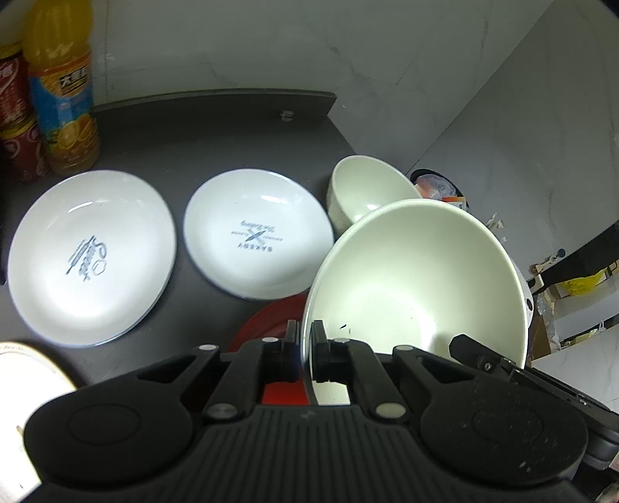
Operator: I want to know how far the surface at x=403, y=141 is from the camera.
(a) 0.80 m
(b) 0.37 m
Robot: a
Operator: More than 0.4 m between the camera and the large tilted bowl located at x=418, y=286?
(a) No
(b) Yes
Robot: a
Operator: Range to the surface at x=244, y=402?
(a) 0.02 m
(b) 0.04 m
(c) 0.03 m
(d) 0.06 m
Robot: d
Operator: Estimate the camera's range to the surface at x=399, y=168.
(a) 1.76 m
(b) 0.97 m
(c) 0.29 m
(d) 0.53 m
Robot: b
